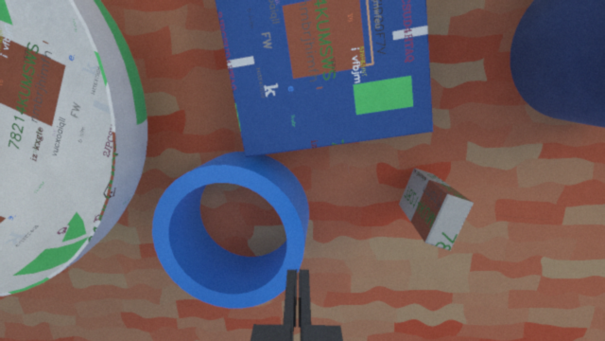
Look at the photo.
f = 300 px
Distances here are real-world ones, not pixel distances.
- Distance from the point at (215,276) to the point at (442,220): 153 millimetres
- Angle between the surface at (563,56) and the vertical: 2°
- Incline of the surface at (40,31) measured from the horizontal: 0°
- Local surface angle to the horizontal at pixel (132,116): 83°
